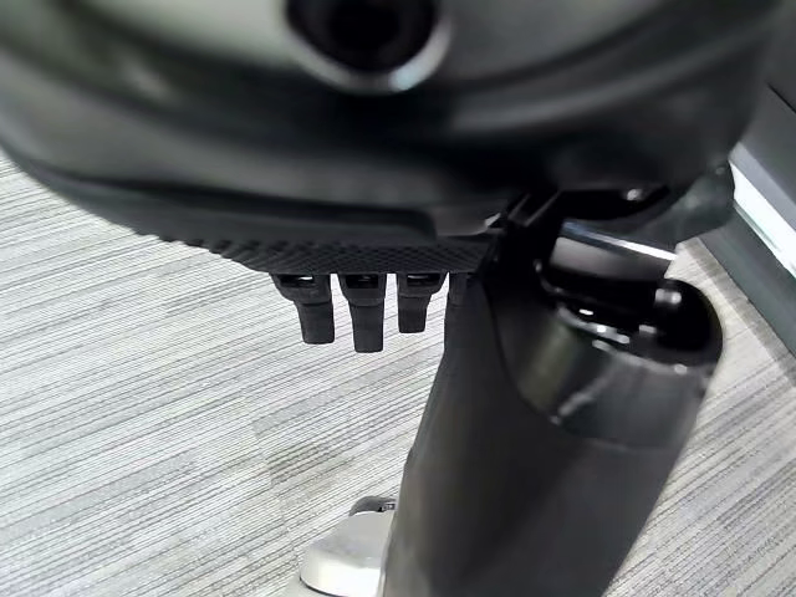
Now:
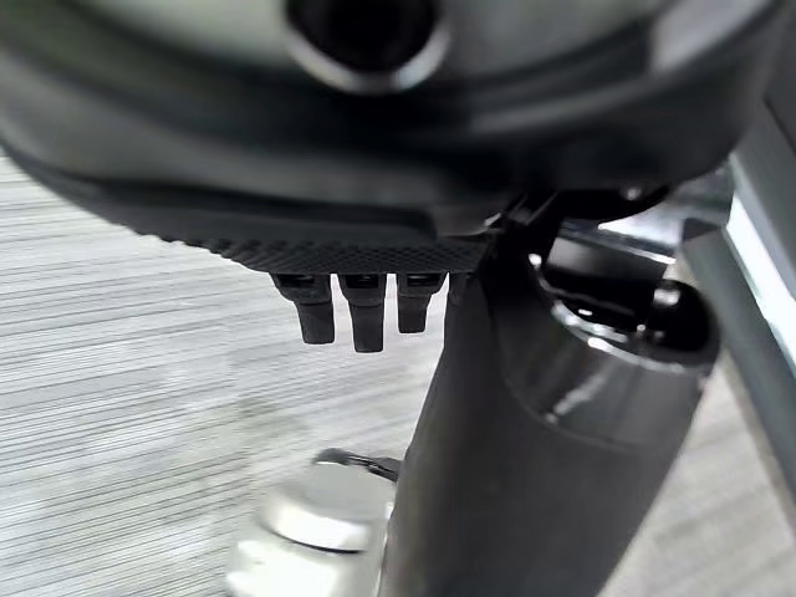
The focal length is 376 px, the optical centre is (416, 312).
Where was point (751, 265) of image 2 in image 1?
[770, 217]
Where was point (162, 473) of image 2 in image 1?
[224, 547]
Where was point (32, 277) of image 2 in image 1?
[80, 385]
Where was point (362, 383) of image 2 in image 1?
[397, 422]
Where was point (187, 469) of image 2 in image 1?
[246, 539]
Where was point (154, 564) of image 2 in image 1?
out of view
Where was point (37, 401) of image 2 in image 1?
[102, 498]
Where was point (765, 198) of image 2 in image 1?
[766, 147]
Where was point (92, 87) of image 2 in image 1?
on the gripper
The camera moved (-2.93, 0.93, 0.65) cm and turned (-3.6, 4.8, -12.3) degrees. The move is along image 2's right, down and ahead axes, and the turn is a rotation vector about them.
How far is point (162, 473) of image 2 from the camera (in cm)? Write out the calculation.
Match in image 1: (224, 547)
Lens distortion: small
With the camera's turn undone = (224, 547) rotated by (3.6, -4.8, 12.3) degrees = (145, 477)
Shift in x = 145 - 162 = -17 px
Pixels from centre = 145 - 416 = -271 px
Depth = (focal length * move right - pixels from centre * move ahead) / shift = (376 * (-2.93) - (-271) * 0.65) / (-17) = (-1101.68 - (-176.15)) / (-17) = -925.53 / (-17) = 54.4 cm
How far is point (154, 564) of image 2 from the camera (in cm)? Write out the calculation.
Match in image 1: out of view, so can't triangulate
Depth ≈ 51.0 cm
